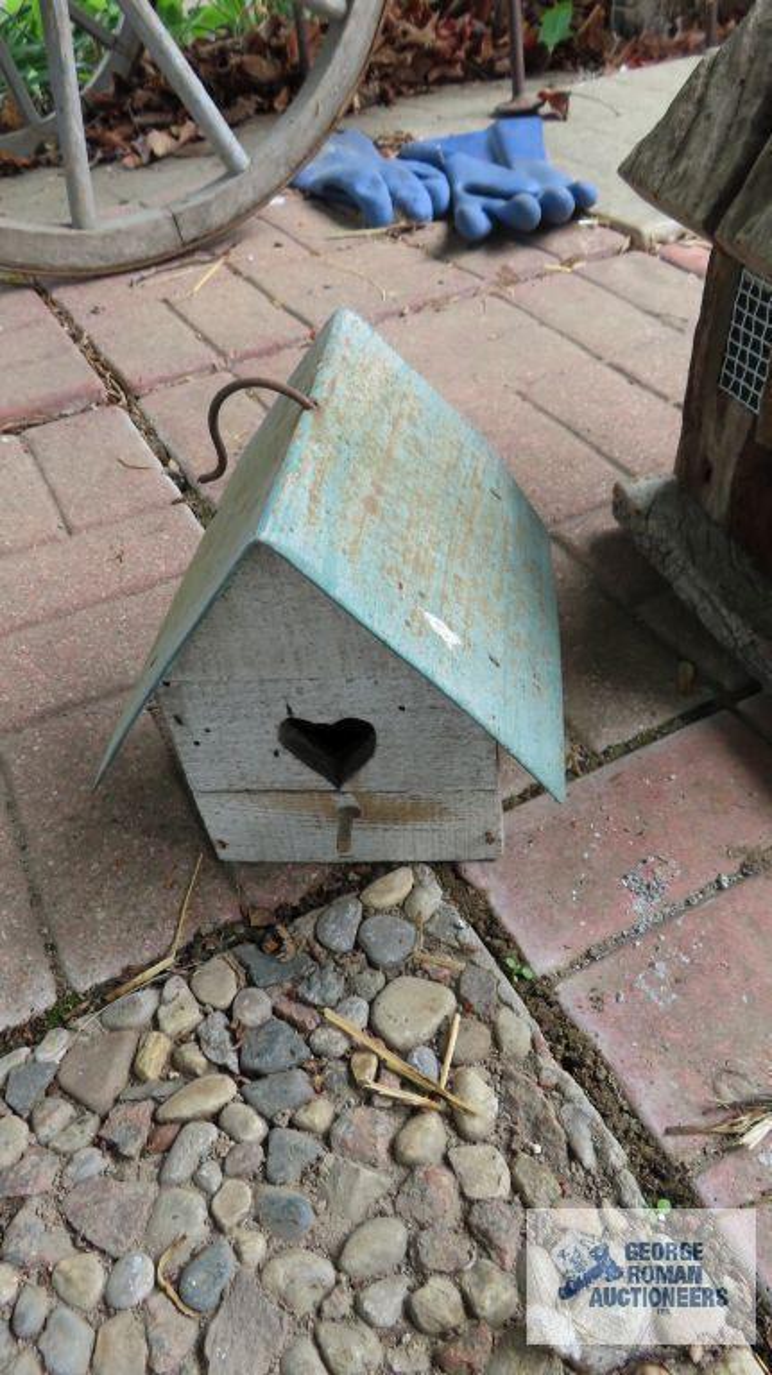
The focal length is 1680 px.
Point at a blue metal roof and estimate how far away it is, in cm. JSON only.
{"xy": [393, 543], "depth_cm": 74.8}
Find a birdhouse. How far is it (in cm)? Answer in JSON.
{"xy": [359, 629], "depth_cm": 71.7}
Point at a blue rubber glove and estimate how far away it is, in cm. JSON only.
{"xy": [502, 178], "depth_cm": 136.7}
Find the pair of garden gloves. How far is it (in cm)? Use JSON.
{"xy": [450, 181], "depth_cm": 139.8}
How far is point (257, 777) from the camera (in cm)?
79.2
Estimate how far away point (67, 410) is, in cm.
116.4
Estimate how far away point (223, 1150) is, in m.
0.738
